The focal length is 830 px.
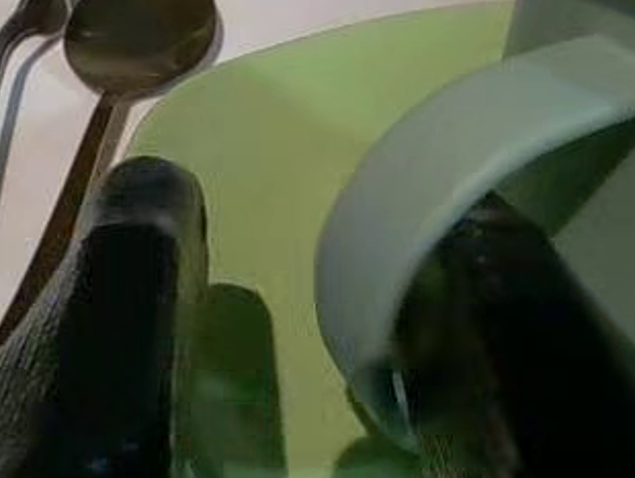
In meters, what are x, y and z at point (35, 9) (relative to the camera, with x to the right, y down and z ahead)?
(-0.078, -0.063, 0.219)

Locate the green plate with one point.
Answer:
[289, 187]

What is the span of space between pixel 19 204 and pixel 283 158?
58 mm

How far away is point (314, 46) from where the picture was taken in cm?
20.3

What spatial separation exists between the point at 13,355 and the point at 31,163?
0.396ft

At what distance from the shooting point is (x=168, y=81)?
207mm

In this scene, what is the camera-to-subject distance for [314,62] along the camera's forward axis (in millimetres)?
199

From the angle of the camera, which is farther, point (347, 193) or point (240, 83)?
point (240, 83)

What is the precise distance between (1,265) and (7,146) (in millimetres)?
41

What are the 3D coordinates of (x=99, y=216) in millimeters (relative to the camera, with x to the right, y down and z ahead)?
(-23, -2, 88)

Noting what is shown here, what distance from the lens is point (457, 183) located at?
0.088m

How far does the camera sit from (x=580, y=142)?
96 millimetres

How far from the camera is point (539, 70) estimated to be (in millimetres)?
94

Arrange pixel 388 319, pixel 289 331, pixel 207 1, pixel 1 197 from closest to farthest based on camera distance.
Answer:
pixel 388 319 < pixel 289 331 < pixel 1 197 < pixel 207 1

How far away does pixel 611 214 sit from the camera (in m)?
0.098

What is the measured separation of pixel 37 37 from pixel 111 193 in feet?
0.502

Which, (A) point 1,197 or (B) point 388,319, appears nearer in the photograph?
(B) point 388,319

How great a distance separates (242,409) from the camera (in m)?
0.124
